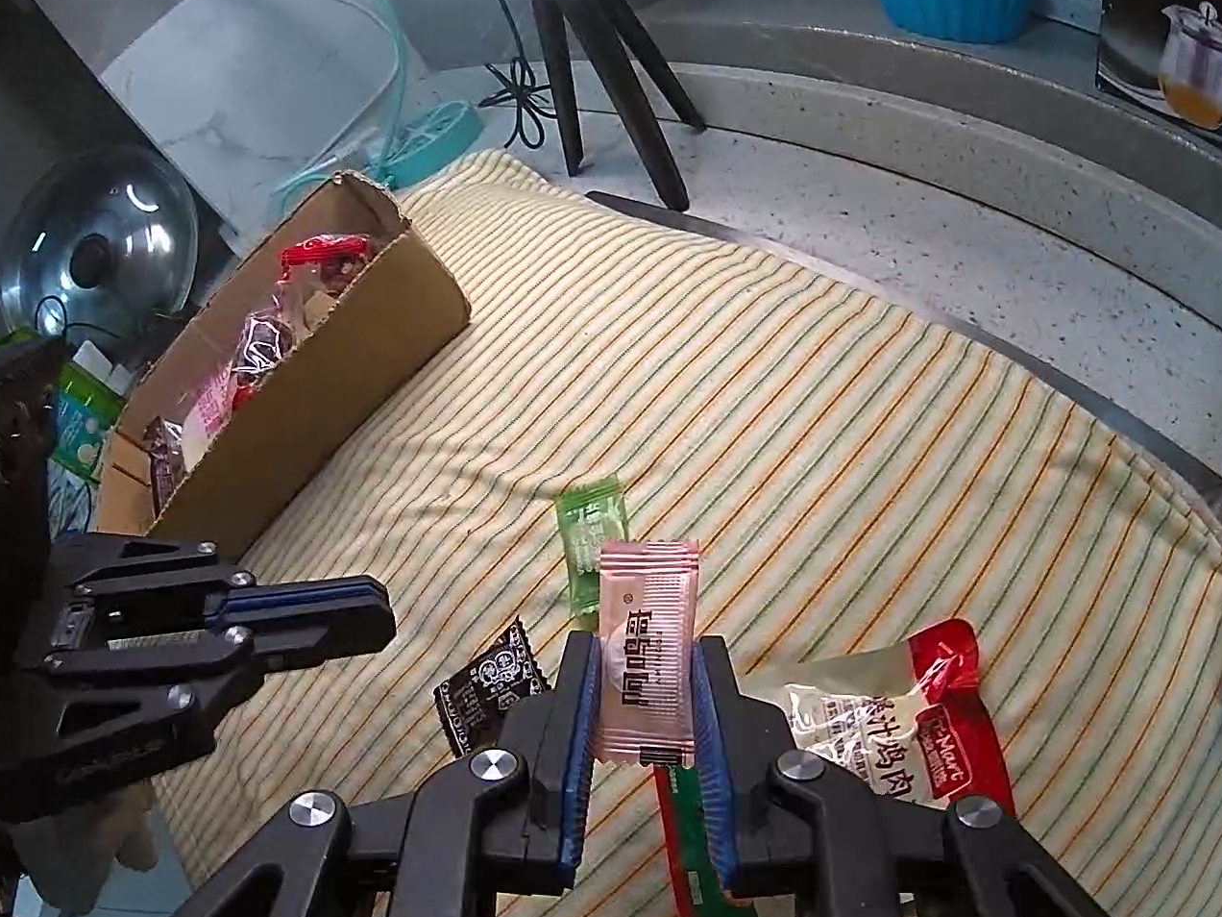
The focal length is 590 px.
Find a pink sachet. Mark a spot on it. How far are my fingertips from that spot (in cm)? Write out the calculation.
Where the fingertips would meet: at (642, 664), depth ≈ 12.9 cm
Pink sachet: at (647, 584), depth ≈ 12.4 cm
Ahead = object depth - fingertip depth = 12.4 - 12.9 = -0.5 cm
Right of the fingertips ≈ 0.1 cm
Down from the fingertips ≈ -1.9 cm
Distance = sqrt(ahead^2 + right^2 + down^2) = sqrt((-0.5)^2 + 0.1^2 + (-1.9)^2) = 2.0 cm
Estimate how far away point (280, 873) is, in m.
0.052
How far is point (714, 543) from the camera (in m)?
0.187
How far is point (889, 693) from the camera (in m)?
0.142
